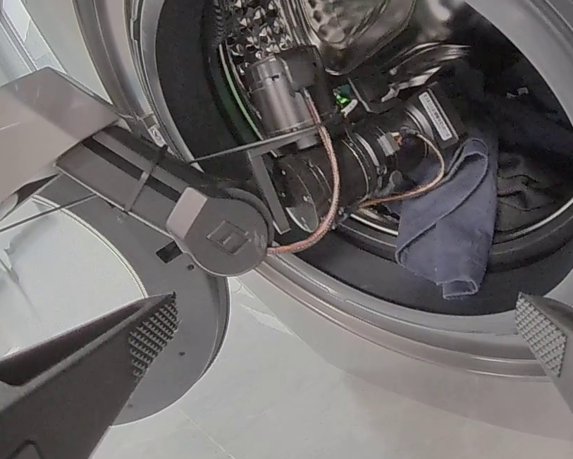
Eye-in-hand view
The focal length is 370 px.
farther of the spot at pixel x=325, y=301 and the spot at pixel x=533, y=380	The spot at pixel x=325, y=301.
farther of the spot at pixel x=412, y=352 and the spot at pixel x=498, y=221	The spot at pixel x=412, y=352.
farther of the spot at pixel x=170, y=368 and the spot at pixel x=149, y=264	The spot at pixel x=170, y=368.
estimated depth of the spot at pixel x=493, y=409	39.3 centimetres.
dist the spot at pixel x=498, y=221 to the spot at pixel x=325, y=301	19.7 centimetres.
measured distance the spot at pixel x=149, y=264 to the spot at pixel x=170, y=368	14.0 centimetres.
